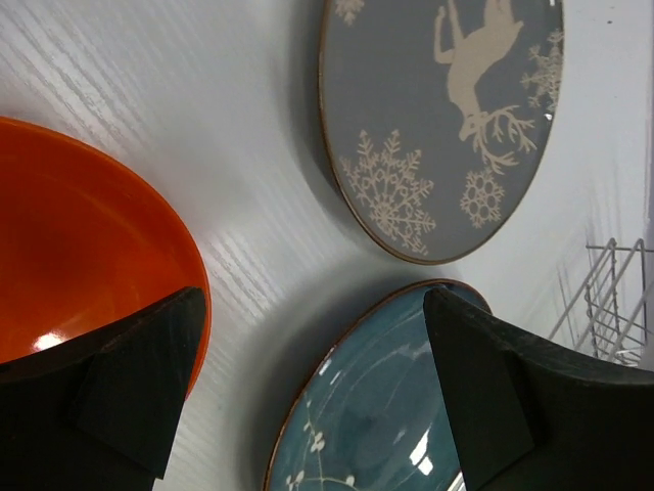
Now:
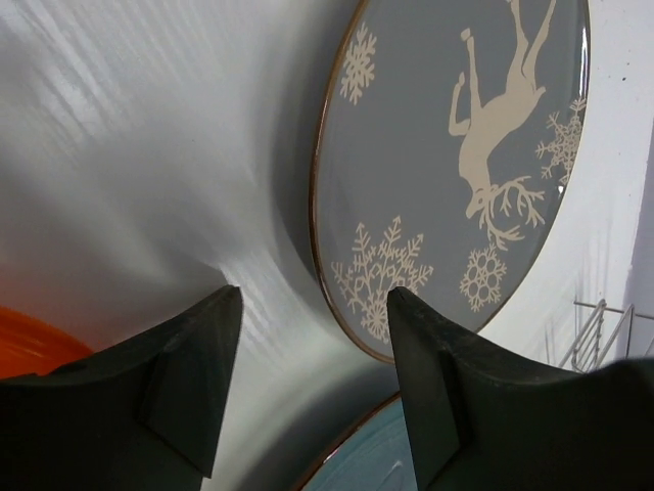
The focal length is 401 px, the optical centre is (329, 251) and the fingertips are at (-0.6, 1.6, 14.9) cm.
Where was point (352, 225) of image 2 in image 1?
[355, 130]
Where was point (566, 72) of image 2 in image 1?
[539, 7]
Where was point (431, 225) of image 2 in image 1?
[428, 143]
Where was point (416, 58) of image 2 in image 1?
out of view
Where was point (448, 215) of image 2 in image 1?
[442, 136]
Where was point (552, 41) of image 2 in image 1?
out of view
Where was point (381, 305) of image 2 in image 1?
[388, 208]
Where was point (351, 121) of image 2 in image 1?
[347, 41]
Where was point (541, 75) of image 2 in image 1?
[517, 10]
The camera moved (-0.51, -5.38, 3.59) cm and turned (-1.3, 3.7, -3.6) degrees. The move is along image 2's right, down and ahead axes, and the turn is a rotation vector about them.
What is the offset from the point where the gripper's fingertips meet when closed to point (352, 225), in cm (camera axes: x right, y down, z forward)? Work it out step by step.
Match in image 1: (355, 130)
Lens distortion: small
Without the rotation = (355, 130) rotated by (1.3, -3.7, 3.6) degrees = (337, 121)
Parallax in y = 121 - 225 = -104 px
Pixels from centre = 121 - 251 = -130 px
Depth = (focal length * move down - pixels from centre * move ahead) / parallax = (401 * (-5.38) - (-130) * 3.59) / (-104) = (-2157.38 - (-466.7)) / (-104) = -1690.68 / (-104) = 16.3 cm
Right of the camera = (x - centre x) * depth / focal length = (352 - 329) * 16.3 / 401 = 0.9 cm
Down from the camera = (y - centre y) * depth / focal length = (225 - 251) * 16.3 / 401 = -1.1 cm
Offset = (right, down, depth) - fingertips = (0.9, -1.1, 16.3) - (-0.6, 1.6, 14.9) = (1.5, -2.7, 1.4) cm
Between the fingers? no
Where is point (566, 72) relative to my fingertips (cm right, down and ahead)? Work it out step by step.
Match in image 1: (539, 7)
Lens distortion: small
Without the rotation = (539, 7) rotated by (1.3, -3.7, 3.6) degrees = (524, 15)
Parallax in y = 15 - 72 = -57 px
Pixels from centre = 15 - 251 = -236 px
Depth = (focal length * move down - pixels from centre * move ahead) / parallax = (401 * (-5.38) - (-236) * 3.59) / (-57) = (-2157.38 - (-847.24)) / (-57) = -1310.14 / (-57) = 23.0 cm
Right of the camera ~ 13.8 cm
Down from the camera ~ -10.4 cm
Offset = (right, down, depth) - fingertips = (13.8, -10.4, 23.0) - (-0.6, 1.6, 14.9) = (14.4, -12.0, 8.1) cm
Between the fingers? no
